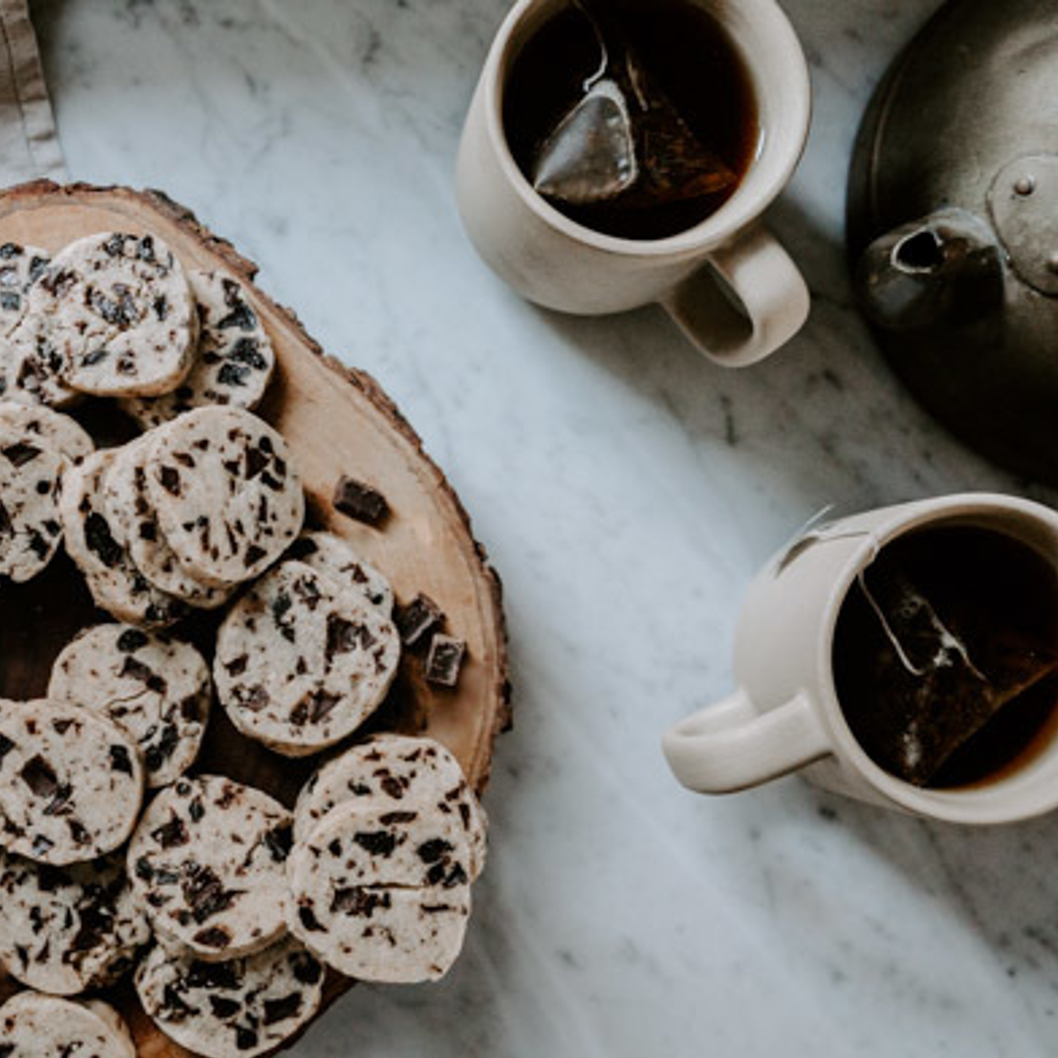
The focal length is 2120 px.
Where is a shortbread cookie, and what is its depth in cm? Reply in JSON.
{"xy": [303, 659], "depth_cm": 58.1}
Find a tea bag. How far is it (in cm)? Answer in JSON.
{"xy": [935, 673], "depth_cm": 54.8}
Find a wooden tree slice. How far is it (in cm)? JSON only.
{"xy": [25, 635], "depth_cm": 59.7}
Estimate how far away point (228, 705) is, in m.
0.583
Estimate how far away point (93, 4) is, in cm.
63.5
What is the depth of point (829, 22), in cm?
62.3
